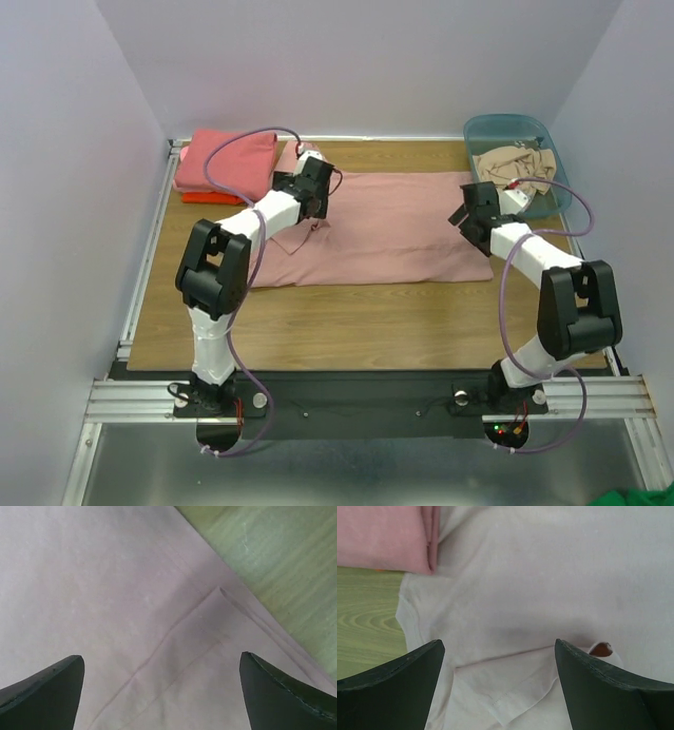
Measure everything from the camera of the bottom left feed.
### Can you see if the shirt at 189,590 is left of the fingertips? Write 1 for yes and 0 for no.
0

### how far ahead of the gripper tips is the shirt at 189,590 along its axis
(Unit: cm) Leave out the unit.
6.9

